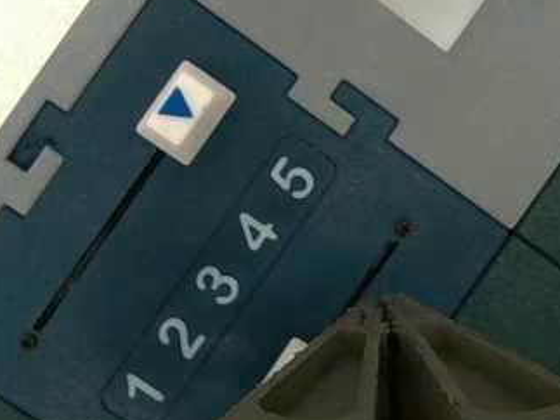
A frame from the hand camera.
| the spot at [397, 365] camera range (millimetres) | 122 |
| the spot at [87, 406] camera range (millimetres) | 176 |
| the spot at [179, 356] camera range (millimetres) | 176 |
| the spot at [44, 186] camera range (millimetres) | 172 |
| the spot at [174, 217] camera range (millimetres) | 173 |
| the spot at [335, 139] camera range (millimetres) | 173 |
